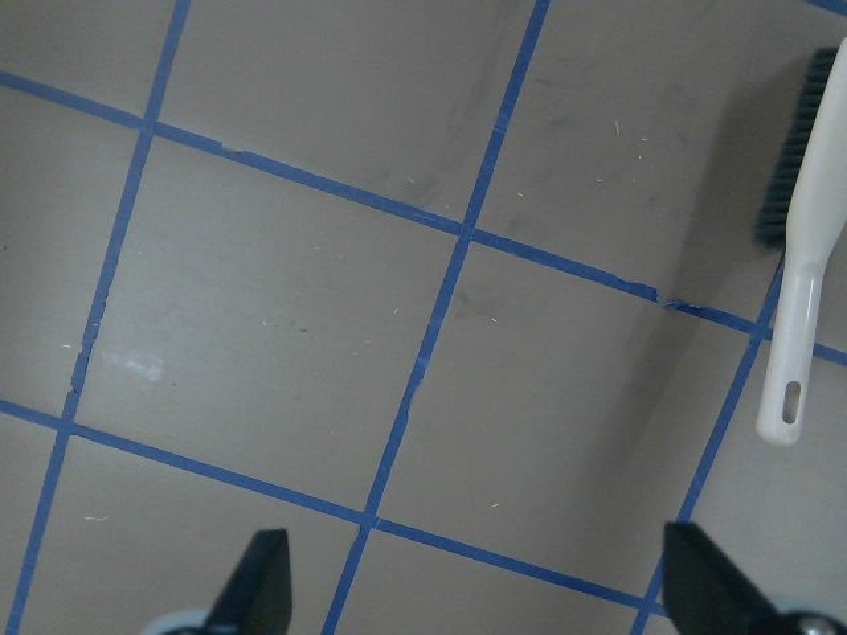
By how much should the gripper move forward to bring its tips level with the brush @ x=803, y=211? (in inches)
10.1

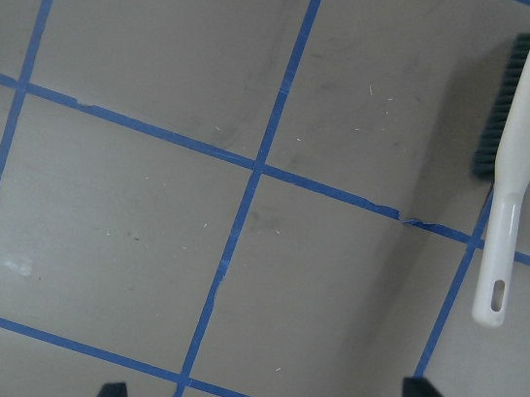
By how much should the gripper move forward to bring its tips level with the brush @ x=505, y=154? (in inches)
10.0

